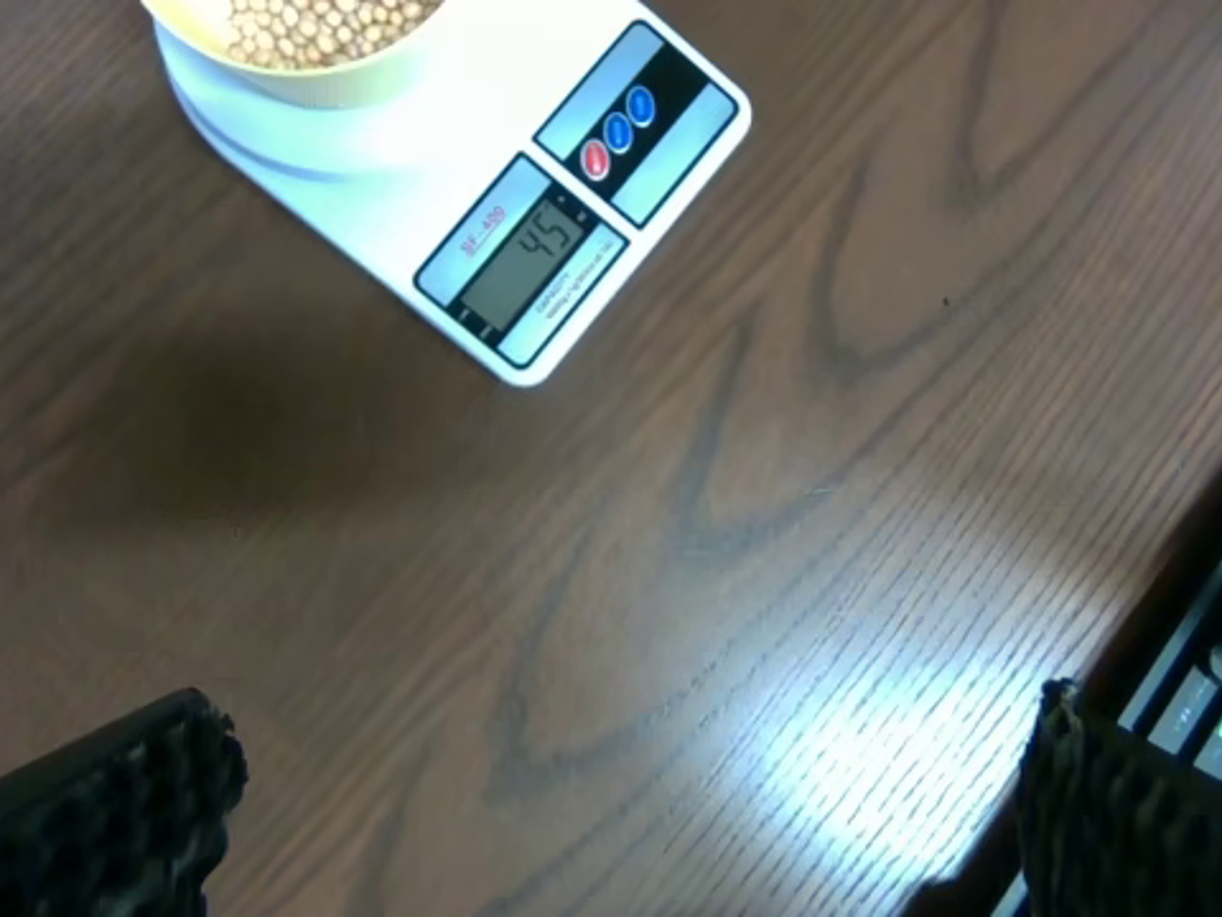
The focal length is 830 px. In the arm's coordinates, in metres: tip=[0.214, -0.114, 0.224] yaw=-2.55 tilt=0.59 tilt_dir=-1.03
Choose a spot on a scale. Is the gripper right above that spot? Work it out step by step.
Scale: at (502, 182)
Going straight down, the gripper lands at: (612, 623)
Gap right in the picture ≈ -0.044 m
Gap up in the picture ≈ 0.169 m
Picture right, in the arm's axes = (cos(yaw), sin(yaw)) = (cos(-2.55), sin(-2.55)) = (-0.830, -0.558)
Picture up, in the arm's axes = (-sin(yaw), cos(yaw)) = (0.558, -0.830)
Move = gap right × picture right + gap up × picture up = -0.044 × (-0.830, -0.558) + 0.169 × (0.558, -0.830) = (0.131, -0.116) m
Goal = tip + move = (0.214, -0.114) + (0.131, -0.116) = (0.345, -0.230) m
Distance to move = √(0.131² + (-0.116)²) = 0.175 m
Lined up (within 0.02 m)? 0.175 ≥ 0.02, so no
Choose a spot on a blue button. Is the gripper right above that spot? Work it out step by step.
Blue button: at (642, 103)
Going straight down, the gripper lands at: (612, 623)
Gap right in the picture ≈ 0.010 m
Gap up in the picture ≈ 0.205 m
Picture right, in the arm's axes = (cos(yaw), sin(yaw)) = (cos(-2.55), sin(-2.55)) = (-0.830, -0.558)
Picture up, in the arm's axes = (-sin(yaw), cos(yaw)) = (0.558, -0.830)
Move = gap right × picture right + gap up × picture up = 0.010 × (-0.830, -0.558) + 0.205 × (0.558, -0.830) = (0.106, -0.176) m
Goal = tip + move = (0.214, -0.114) + (0.106, -0.176) = (0.320, -0.290) m
Distance to move = √(0.106² + (-0.176)²) = 0.205 m
Lined up (within 0.02 m)? 0.205 ≥ 0.02, so no
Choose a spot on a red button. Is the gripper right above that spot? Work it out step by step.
Red button: at (596, 156)
Going straight down, the gripper lands at: (612, 623)
Gap right in the picture ≈ -0.008 m
Gap up in the picture ≈ 0.182 m
Picture right, in the arm's axes = (cos(yaw), sin(yaw)) = (cos(-2.55), sin(-2.55)) = (-0.830, -0.558)
Picture up, in the arm's axes = (-sin(yaw), cos(yaw)) = (0.558, -0.830)
Move = gap right × picture right + gap up × picture up = -0.008 × (-0.830, -0.558) + 0.182 × (0.558, -0.830) = (0.108, -0.147) m
Goal = tip + move = (0.214, -0.114) + (0.108, -0.147) = (0.322, -0.261) m
Distance to move = √(0.108² + (-0.147)²) = 0.182 m
Lined up (within 0.02 m)? 0.182 ≥ 0.02, so no
